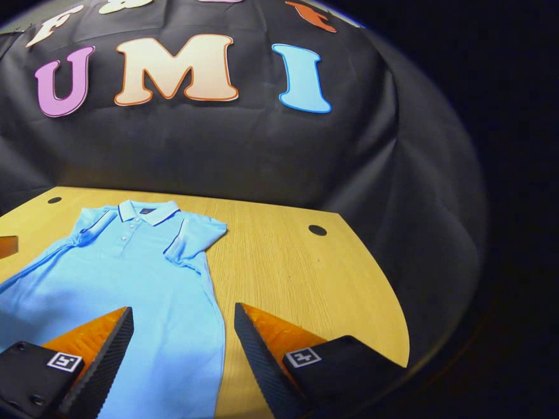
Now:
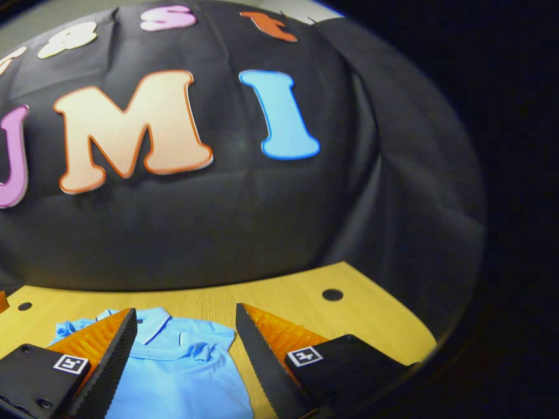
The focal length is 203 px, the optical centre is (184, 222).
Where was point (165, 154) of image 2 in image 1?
[201, 87]
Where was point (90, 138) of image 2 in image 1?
[144, 71]
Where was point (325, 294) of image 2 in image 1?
[312, 227]
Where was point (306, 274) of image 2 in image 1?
[301, 211]
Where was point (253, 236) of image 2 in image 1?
[259, 162]
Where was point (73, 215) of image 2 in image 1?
[119, 122]
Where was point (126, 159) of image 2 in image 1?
[170, 87]
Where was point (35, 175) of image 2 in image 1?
[92, 93]
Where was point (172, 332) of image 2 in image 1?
[177, 219]
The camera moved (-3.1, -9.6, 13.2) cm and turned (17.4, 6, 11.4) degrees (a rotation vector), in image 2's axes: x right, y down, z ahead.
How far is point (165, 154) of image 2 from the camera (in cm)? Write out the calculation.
Same point in image 1: (201, 87)
Lens distortion: too large to triangulate
Estimated depth: about 40.7 cm
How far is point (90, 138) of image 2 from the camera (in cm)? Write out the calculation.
Same point in image 1: (144, 71)
Lens distortion: too large to triangulate
Estimated depth: about 38.9 cm
